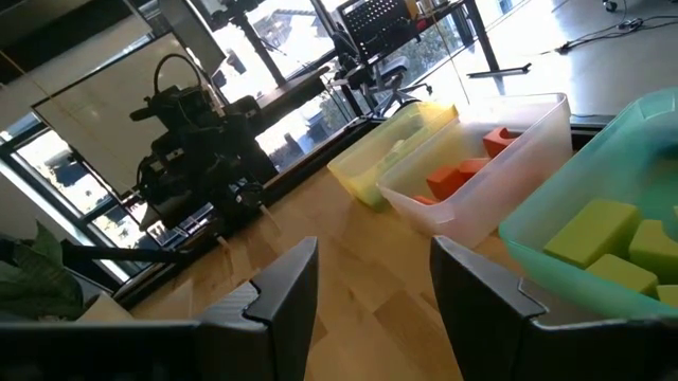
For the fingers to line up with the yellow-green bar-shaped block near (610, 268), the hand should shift 15.3 centimetres to the right.
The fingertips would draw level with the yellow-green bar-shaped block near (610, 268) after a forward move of 8.4 centimetres.
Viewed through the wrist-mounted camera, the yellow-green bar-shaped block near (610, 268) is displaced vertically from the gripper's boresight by 6.2 centimetres down.
